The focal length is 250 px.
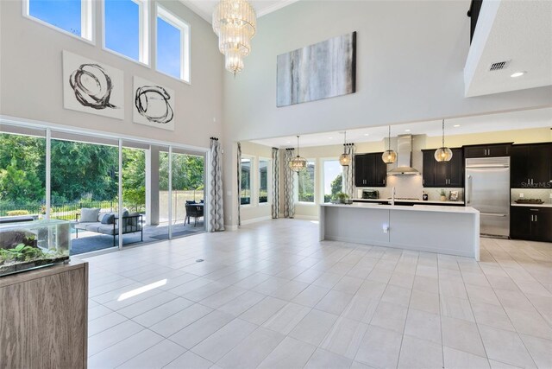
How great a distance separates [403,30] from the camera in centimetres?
523

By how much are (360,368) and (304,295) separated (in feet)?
4.35

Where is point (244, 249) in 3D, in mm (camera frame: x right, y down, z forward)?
(-716, 1472, 5625)

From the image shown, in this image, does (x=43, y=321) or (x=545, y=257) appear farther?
(x=545, y=257)

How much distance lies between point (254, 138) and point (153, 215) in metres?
3.54

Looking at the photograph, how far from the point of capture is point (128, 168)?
575cm

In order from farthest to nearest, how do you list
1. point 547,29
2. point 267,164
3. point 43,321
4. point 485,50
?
1. point 267,164
2. point 485,50
3. point 547,29
4. point 43,321

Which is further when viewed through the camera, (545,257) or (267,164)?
(267,164)

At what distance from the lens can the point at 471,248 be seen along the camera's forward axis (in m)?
4.97

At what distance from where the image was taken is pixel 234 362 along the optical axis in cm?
205

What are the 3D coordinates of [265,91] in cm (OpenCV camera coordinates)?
(-31, -271, 720)

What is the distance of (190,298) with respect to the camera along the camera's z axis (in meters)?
3.21

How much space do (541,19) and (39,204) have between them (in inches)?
284

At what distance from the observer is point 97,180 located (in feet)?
17.3

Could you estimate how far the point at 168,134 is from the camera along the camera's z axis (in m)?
6.48

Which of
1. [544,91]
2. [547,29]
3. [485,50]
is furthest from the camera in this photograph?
[544,91]

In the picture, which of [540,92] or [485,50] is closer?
[485,50]

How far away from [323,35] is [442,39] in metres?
2.63

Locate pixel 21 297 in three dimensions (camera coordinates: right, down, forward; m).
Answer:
(-1.55, 0.69, 1.50)

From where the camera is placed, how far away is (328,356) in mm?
2135

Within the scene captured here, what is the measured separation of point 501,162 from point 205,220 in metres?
8.61

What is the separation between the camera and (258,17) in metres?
7.40

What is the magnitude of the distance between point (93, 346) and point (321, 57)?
6717 millimetres
